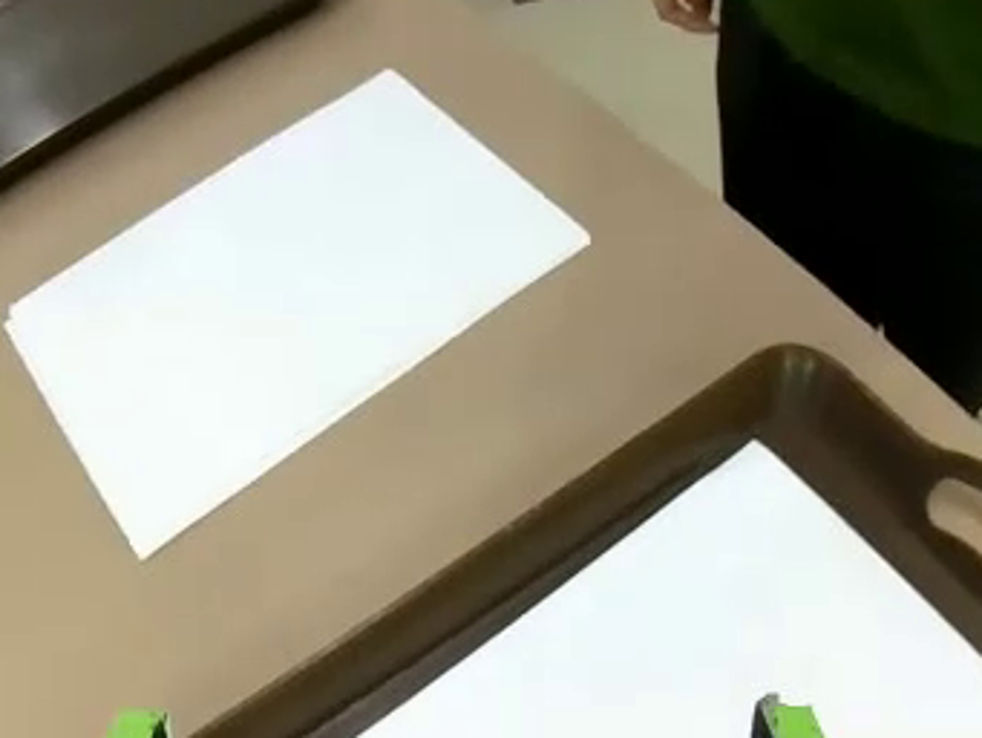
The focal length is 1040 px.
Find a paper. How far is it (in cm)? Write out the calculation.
Location: (263, 304)
Edge pixels: (70, 437), (486, 147)
Apparent span = sqrt((486 - 70)^2 + (437 - 147)^2) = 507 px
Real span ≈ 29.9 cm
Distance = focal length * real span / apparent span = 1040 * 29.9 / 507 = 61.3 cm
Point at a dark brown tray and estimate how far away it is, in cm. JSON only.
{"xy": [136, 1], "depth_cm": 77.8}
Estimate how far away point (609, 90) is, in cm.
185.1
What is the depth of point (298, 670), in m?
0.43
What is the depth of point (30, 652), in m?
0.49
